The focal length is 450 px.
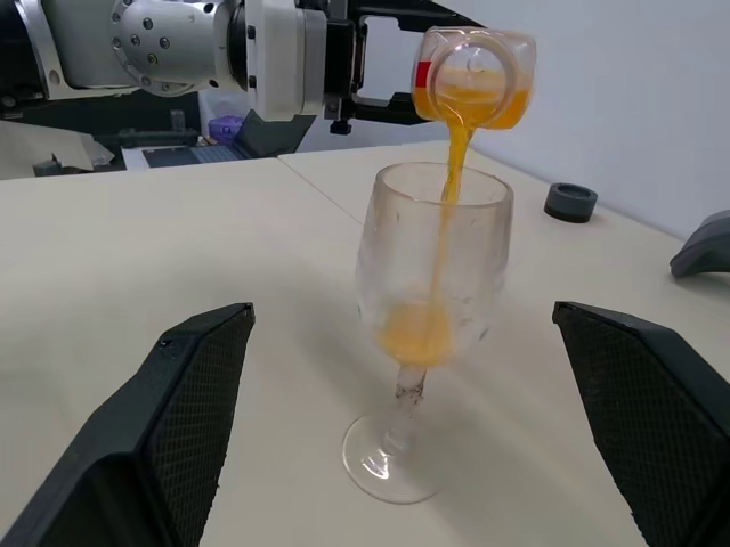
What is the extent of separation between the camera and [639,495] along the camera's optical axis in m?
0.07

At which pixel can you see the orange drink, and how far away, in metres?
(451, 194), 0.211 metres

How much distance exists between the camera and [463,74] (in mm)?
196

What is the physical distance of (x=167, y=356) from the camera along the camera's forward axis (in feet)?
0.23

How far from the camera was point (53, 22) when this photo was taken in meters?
0.24

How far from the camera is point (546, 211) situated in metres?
0.65

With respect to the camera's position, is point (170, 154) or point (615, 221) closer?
point (615, 221)

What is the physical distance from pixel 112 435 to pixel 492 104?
0.641ft

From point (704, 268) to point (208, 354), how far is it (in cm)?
57.6

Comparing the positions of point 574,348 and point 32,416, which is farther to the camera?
point 32,416

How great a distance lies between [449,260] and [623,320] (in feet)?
0.35

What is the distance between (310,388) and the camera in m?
0.32

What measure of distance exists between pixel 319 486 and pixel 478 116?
0.21 m

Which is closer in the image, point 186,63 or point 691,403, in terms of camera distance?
point 691,403

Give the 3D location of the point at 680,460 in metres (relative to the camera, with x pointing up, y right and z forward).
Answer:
(-0.027, 0.047, 0.064)

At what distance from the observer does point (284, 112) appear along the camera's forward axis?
0.754 ft

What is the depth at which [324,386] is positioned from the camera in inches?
12.52

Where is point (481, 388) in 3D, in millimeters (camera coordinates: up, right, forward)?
(-84, 94, 332)
